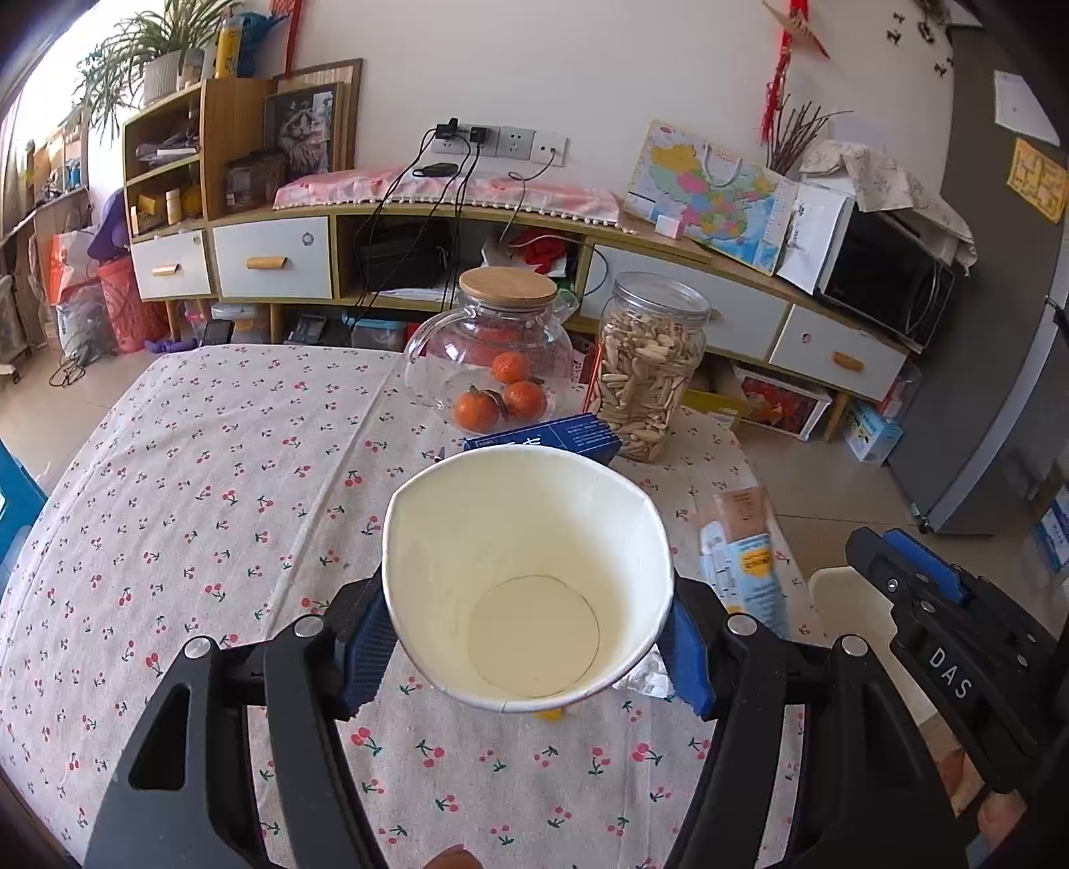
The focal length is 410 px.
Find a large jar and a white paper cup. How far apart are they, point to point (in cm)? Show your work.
Large jar: at (651, 342), depth ≈ 30.9 cm
White paper cup: at (528, 562), depth ≈ 12.6 cm
Difference across the image ≈ 15.2 cm
Depth difference = 30.9 − 12.6 = 18.3 cm
Straight-line distance = √(difference across the image² + depth difference²) = √(15.2² + 18.3²) = 23.8 cm
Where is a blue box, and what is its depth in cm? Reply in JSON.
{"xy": [584, 436], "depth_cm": 30.0}
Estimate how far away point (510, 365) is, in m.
0.343
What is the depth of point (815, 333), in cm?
79.9
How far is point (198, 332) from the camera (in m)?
0.954
